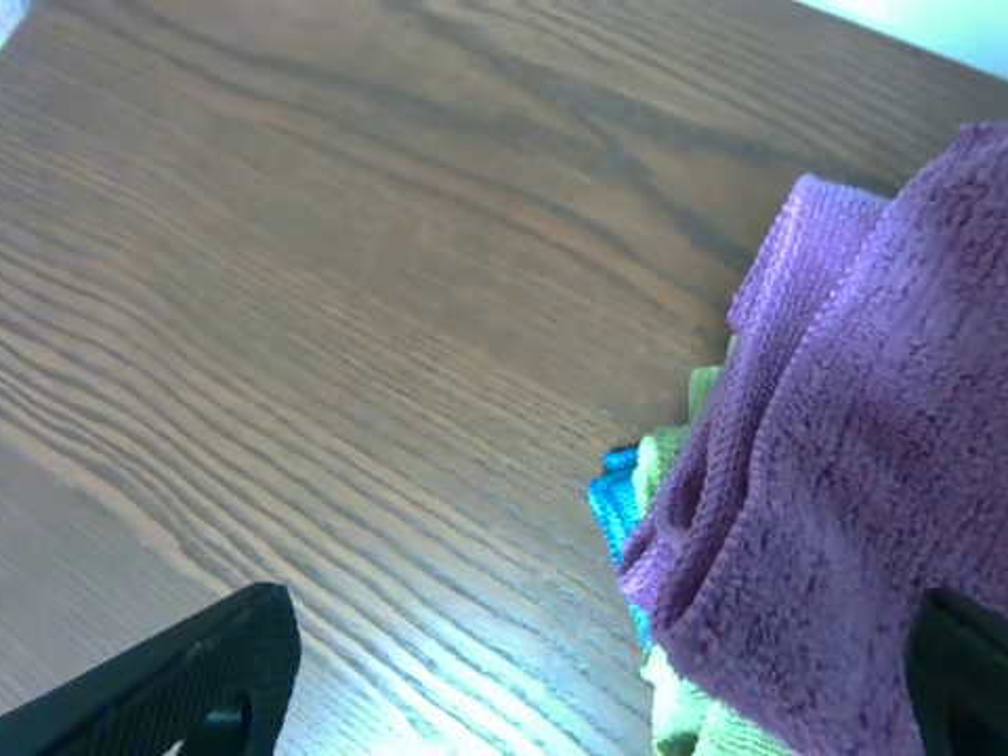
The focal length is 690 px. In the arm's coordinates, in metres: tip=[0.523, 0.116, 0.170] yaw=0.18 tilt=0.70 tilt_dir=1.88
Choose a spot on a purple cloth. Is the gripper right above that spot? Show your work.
Purple cloth: pixel (969, 400)
Where the gripper would land: (621, 587)
Error right in the image ≈ 0.072 m
Error up in the image ≈ 0.039 m
Image right, in the arm's axes = (cos(yaw), sin(yaw)) = (cos(0.18), sin(0.18)) = (0.984, 0.179)
Image up, in the arm's axes = (-sin(yaw), cos(yaw)) = (-0.179, 0.984)
Move = error right × image right + error up × image up = 0.072 × (0.984, 0.179) + 0.039 × (-0.179, 0.984) = (0.064, 0.051) m
Goal = tip + move = (0.523, 0.116) + (0.064, 0.051) = (0.587, 0.167) m
Length of the move = √(0.064² + 0.051²) = 0.082 m
Lined up (within 0.02 m)? 0.082 ≥ 0.02, so no
